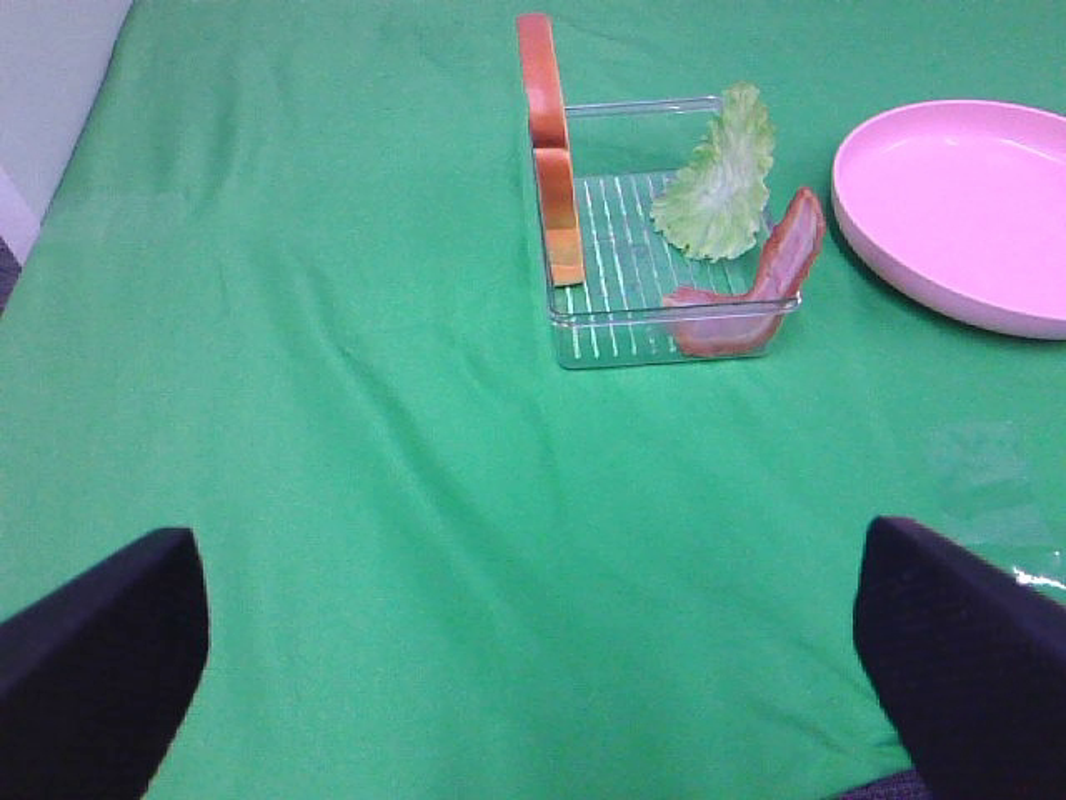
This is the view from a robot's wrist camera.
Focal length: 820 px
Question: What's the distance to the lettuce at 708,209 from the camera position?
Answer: 52.5 centimeters

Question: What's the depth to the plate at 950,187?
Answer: 54.8 centimeters

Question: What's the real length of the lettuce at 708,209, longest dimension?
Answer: 9.0 centimeters

